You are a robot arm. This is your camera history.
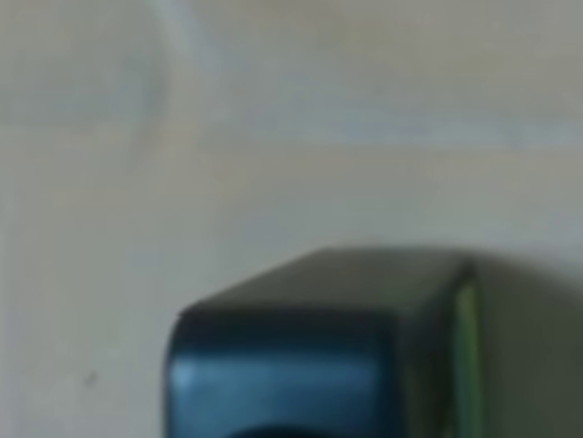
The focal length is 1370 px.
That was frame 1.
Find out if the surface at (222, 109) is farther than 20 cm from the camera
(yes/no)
Yes.
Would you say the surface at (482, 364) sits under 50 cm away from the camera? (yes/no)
Yes.
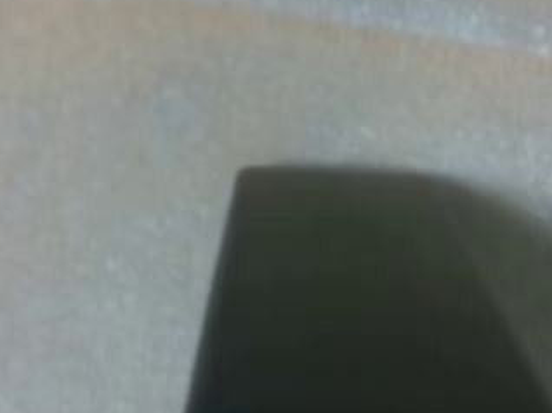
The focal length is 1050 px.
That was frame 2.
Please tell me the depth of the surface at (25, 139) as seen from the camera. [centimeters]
About 17.6 cm.
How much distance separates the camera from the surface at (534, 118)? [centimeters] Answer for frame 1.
About 27.4 cm.
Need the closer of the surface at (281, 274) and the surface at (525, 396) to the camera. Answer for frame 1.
The surface at (281, 274).
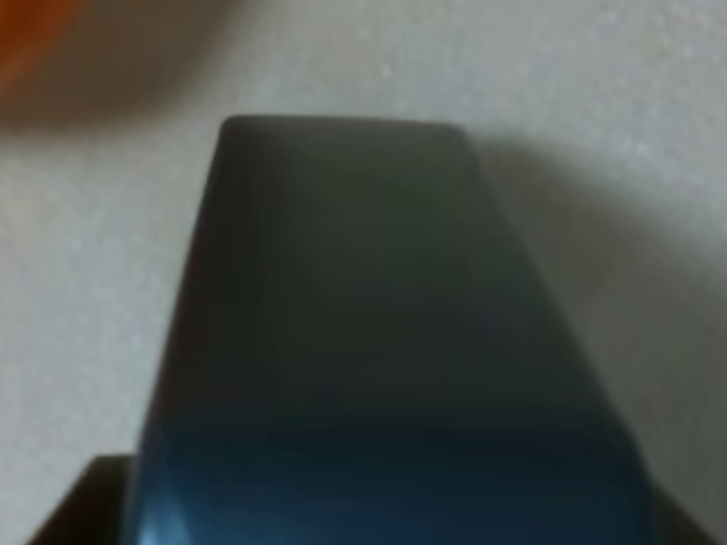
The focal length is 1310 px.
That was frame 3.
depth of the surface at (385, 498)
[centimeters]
About 8.5 cm.
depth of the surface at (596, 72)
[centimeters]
About 19.0 cm.
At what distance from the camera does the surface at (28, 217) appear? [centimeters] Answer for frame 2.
About 17.9 cm.
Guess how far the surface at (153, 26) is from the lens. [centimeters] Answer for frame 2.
About 16.9 cm.
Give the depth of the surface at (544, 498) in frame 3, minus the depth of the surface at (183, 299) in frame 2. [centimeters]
-9.6 cm.
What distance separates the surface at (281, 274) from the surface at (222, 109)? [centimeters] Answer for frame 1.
About 6.4 cm.
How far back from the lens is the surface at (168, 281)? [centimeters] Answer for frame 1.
About 29.5 cm.
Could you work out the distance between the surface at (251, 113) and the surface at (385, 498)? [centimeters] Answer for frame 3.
About 11.4 cm.
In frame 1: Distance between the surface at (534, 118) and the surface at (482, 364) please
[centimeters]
About 5.1 cm.
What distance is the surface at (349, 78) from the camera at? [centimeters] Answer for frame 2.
About 17.0 cm.
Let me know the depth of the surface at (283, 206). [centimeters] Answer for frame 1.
About 28.8 cm.
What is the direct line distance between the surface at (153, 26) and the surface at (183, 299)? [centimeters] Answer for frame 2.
About 4.6 cm.
